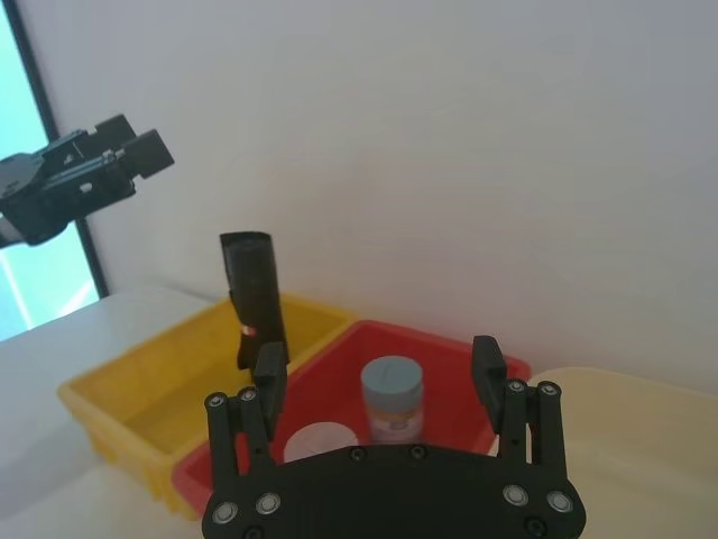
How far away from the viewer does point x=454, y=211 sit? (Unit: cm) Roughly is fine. 41 cm.
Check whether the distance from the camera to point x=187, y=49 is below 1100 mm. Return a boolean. True
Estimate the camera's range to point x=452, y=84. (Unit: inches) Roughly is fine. 14 in.
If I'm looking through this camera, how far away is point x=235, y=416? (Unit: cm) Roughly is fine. 15 cm.
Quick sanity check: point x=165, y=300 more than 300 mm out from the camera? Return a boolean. True
